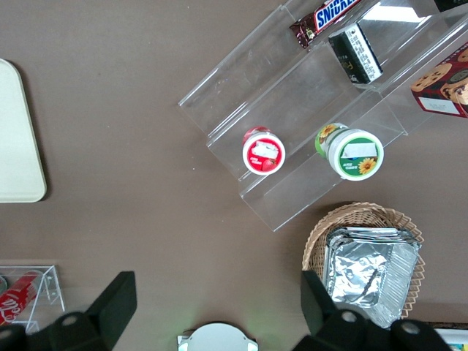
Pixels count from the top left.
What move in the gripper's own frame would carry the fingertips to the rack located at (x=278, y=85)?
A: left: 81 mm; down: 167 mm; forward: 368 mm
B: left: 81 mm; up: 167 mm; forward: 368 mm
C: right: 81 mm; up: 167 mm; forward: 368 mm
D: right: 81 mm; down: 167 mm; forward: 368 mm
Answer: C: right: 81 mm; up: 167 mm; forward: 368 mm
